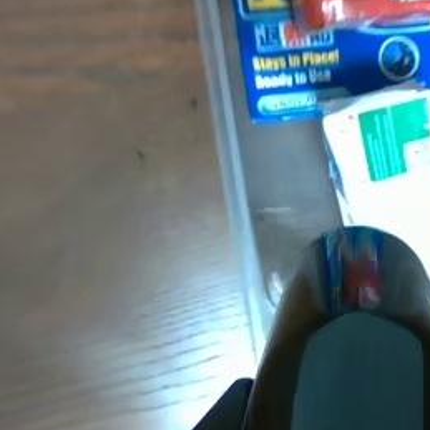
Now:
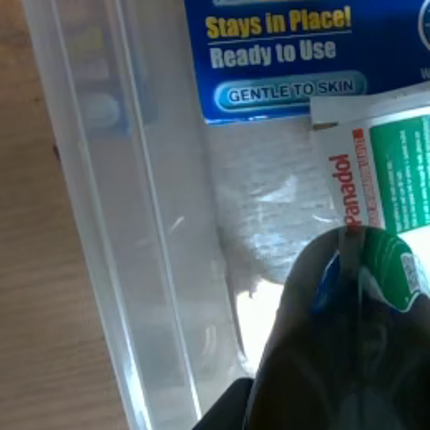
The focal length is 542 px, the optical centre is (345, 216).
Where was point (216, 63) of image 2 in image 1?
[259, 85]
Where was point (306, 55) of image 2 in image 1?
[313, 79]
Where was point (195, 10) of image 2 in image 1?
[246, 53]
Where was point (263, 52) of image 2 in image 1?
[287, 78]
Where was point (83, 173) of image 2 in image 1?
[158, 168]
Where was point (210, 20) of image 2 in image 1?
[255, 59]
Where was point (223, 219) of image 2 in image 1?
[253, 198]
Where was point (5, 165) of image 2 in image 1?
[104, 164]
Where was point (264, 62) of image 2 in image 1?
[288, 84]
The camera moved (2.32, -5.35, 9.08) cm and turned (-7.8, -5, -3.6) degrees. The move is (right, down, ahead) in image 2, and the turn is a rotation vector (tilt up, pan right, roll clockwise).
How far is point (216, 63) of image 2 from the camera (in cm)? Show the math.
In image 1: (259, 85)
Lens distortion: small
Corrected for the turn = (259, 85) rotated by (7.8, 5, 3.6) degrees = (315, 1)
Parallax in x = 315 - 216 = 99 px
Pixels from centre = 315 - 345 = -30 px
Depth = (focal length × move right - pixels from centre × move ahead) / parallax = (542 × 2.32 - (-30) × 9.08) / 99 = (1257.44 - (-272.4)) / 99 = 1529.84 / 99 = 15.5 cm
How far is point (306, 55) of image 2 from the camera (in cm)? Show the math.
In image 1: (313, 79)
Lens distortion: small
Corrected for the turn = (313, 79) rotated by (7.8, 5, 3.6) degrees = (371, -3)
Parallax in x = 371 - 306 = 65 px
Pixels from centre = 371 - 345 = 26 px
Depth = (focal length × move right - pixels from centre × move ahead) / parallax = (542 × 2.32 - 26 × 9.08) / 65 = (1257.44 - 236.08) / 65 = 1021.36 / 65 = 15.7 cm
